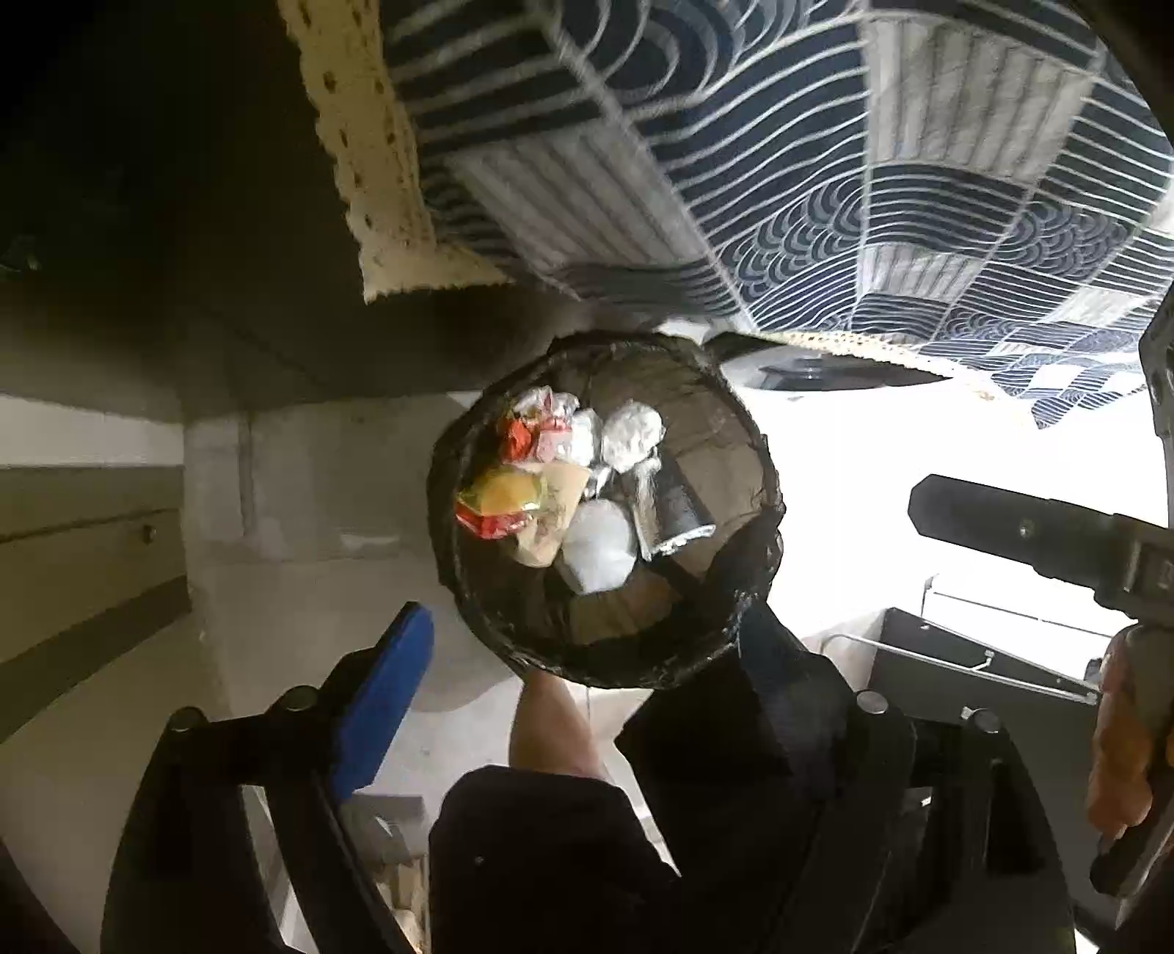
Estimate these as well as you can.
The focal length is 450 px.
For the soft white crumpled tissue, the width is 63 millimetres.
Of the glossy yellow-and-red snack wrapper and the shiny metallic sleeve, the more remote from the camera is the shiny metallic sleeve.
The depth at the tan paper scrap is 342 millimetres.
